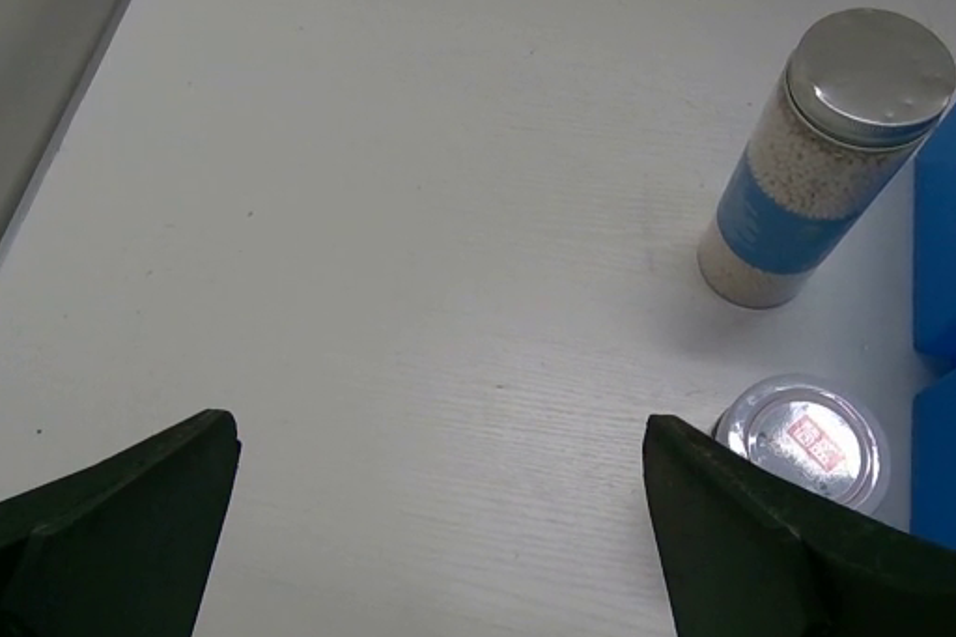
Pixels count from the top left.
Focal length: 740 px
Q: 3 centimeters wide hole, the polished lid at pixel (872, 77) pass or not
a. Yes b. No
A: b.
